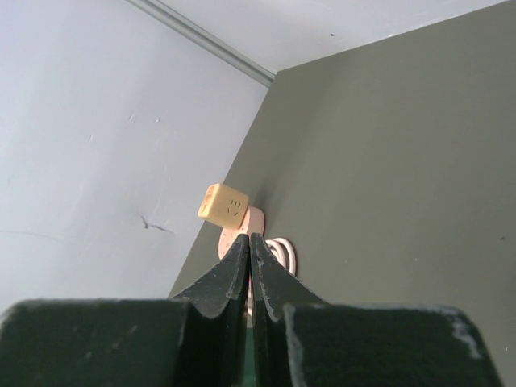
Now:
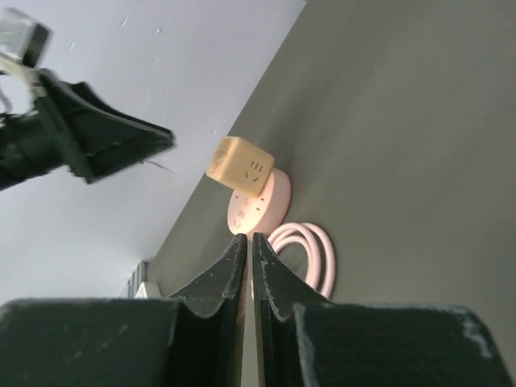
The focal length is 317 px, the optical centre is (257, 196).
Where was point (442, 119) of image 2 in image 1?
[349, 147]
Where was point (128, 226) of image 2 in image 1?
[135, 288]
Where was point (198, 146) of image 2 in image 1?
[194, 208]
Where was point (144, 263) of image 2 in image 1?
hidden
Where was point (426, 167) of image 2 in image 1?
[343, 178]
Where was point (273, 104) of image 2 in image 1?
[249, 164]
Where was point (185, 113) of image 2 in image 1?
[181, 182]
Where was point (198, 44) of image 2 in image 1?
[189, 128]
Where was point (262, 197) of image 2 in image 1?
[242, 228]
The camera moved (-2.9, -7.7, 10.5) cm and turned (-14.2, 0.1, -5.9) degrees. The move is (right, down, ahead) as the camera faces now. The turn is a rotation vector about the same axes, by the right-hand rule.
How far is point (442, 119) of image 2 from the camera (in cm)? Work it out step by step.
Same point in image 1: (349, 147)
Lens distortion: small
With the camera's turn undone = (349, 147) rotated by (14.2, -0.1, 5.9) degrees = (364, 73)
Shift in x = 364 - 442 = -78 px
Pixels from centre = 364 - 257 = 107 px
Depth = (focal length * move right - pixels from centre * move ahead) / shift = (317 * (-2.9) - 107 * 10.5) / (-78) = (-919.3 - 1123.5) / (-78) = -2042.8 / (-78) = 26.2 cm
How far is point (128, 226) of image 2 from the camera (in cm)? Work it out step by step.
Same point in image 1: (135, 288)
Lens distortion: small
With the camera's turn undone = (135, 288) rotated by (14.2, -0.1, 5.9) degrees = (134, 195)
Shift in y = 195 - 226 = -31 px
Pixels from centre = 195 - 196 = -1 px
Depth = (focal length * move down - pixels from centre * move ahead) / shift = (317 * (-7.7) - (-1) * 10.5) / (-31) = (-2440.9 - (-10.5)) / (-31) = -2430.4 / (-31) = 78.4 cm
